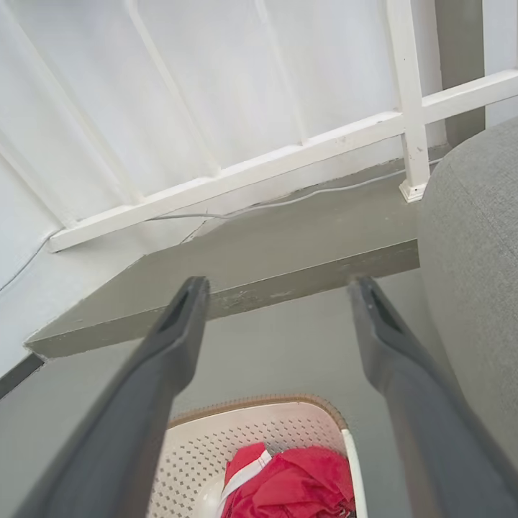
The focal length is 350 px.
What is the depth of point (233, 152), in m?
0.943
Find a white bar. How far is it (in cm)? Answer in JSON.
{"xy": [377, 128], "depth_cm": 64.4}
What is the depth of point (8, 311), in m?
0.817
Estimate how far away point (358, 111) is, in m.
0.865
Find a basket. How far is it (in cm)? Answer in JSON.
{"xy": [284, 421], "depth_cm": 42.7}
